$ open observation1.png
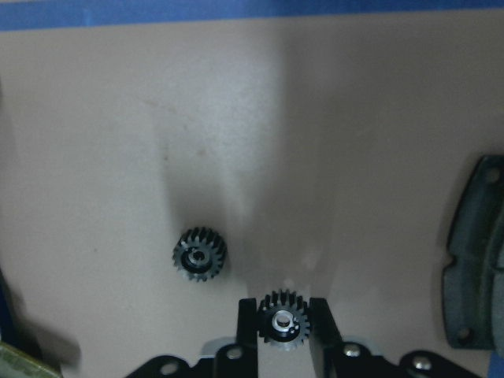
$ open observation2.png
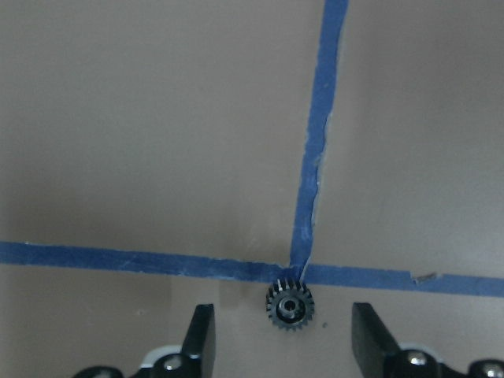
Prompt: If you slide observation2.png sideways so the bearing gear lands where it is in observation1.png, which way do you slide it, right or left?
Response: left

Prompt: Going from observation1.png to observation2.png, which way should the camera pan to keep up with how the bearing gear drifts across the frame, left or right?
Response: right

